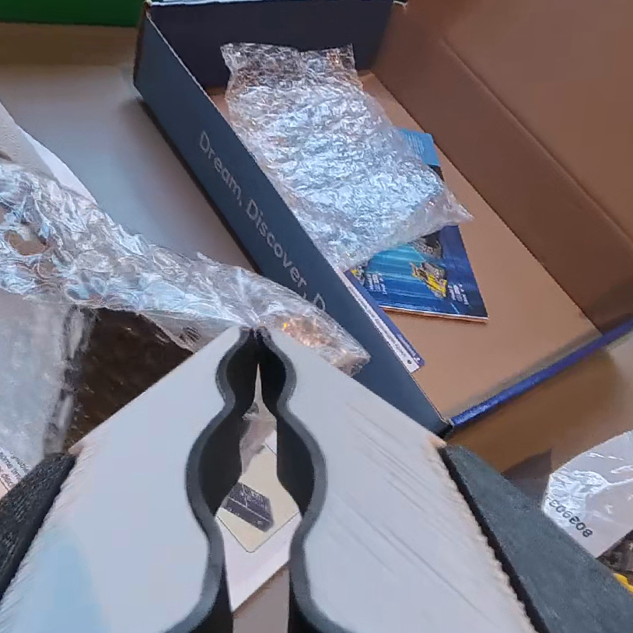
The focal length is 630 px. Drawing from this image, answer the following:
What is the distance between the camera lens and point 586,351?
1.205ft

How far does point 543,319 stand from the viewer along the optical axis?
46.3cm

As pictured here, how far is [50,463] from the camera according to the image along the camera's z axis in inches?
3.47

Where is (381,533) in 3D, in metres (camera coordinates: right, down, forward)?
(0.008, 0.029, 0.080)

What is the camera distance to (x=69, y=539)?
75 millimetres

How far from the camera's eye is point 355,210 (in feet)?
1.40

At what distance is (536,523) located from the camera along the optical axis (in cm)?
8.4

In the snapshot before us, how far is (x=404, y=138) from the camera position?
0.53 meters

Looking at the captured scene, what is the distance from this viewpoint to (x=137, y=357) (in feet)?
0.48

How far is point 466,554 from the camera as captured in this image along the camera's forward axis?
0.255 ft
